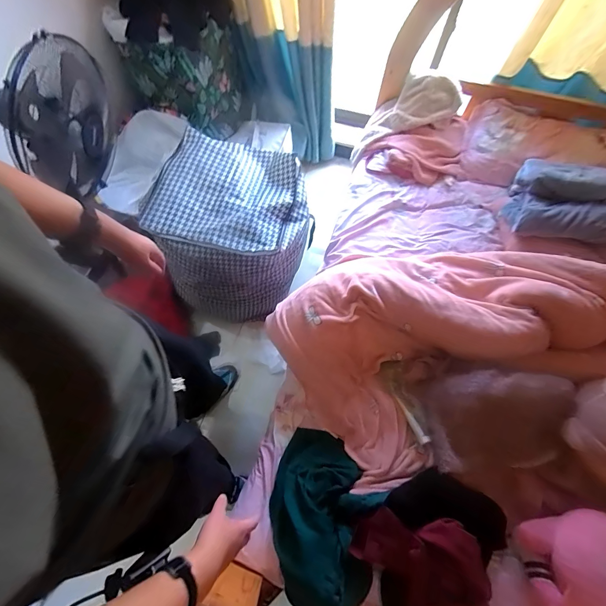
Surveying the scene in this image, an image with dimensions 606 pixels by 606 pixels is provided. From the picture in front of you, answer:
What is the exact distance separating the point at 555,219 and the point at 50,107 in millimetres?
1575

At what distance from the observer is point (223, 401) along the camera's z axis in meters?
1.364

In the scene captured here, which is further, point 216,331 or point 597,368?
point 216,331

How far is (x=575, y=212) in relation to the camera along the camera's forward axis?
117.4 cm

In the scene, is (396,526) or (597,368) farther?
(597,368)

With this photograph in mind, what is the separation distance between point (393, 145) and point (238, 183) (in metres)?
0.717

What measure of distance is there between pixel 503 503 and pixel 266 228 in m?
1.093

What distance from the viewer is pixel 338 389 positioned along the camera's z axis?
3.302 ft

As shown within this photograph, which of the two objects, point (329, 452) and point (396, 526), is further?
point (329, 452)

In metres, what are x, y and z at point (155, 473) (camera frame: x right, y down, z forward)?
(-0.213, 0.246, 0.456)

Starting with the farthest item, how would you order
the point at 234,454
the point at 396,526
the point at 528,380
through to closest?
the point at 234,454 > the point at 528,380 > the point at 396,526

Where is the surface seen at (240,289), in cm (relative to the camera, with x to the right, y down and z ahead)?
(-24.9, -5.1, 128.3)

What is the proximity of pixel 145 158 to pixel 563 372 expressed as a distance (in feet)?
5.642

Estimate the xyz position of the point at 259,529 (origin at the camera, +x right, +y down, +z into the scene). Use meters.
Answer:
(-0.121, 0.621, 0.871)

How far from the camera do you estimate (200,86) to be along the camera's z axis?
4.544ft

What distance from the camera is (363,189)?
144.0 centimetres

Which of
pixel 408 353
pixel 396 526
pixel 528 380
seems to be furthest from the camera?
pixel 408 353

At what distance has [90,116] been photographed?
33.98 inches

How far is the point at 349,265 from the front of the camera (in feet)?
3.535

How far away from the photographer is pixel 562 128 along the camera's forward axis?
1.399 meters

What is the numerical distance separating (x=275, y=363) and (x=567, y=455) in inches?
40.09

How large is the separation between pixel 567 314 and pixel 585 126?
886mm

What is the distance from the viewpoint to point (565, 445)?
0.911 m
